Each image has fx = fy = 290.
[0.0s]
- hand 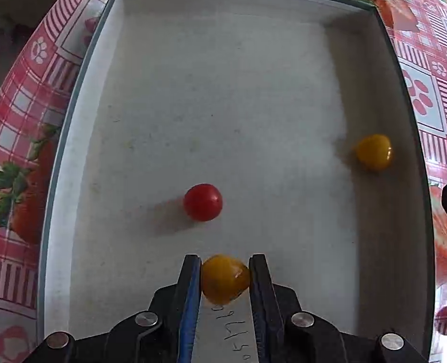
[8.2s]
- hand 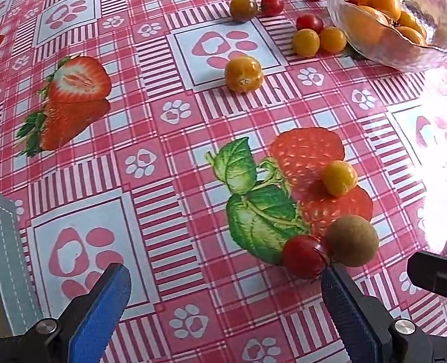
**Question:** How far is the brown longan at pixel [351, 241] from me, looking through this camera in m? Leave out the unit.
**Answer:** 0.129

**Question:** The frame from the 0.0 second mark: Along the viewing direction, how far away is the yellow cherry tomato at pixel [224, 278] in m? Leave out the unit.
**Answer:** 0.111

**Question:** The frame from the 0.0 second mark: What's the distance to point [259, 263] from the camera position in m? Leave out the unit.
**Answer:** 0.111

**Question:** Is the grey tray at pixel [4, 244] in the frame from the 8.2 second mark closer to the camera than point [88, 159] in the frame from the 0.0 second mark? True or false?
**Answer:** True

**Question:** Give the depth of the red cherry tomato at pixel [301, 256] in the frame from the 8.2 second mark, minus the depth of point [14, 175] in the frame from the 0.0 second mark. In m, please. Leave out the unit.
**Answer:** -0.020

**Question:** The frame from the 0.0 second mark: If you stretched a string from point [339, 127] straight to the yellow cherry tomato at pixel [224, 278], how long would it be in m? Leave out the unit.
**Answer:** 0.129

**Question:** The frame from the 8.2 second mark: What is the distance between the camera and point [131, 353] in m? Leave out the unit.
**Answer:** 0.129

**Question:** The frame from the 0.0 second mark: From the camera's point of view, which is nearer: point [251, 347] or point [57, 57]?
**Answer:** point [251, 347]

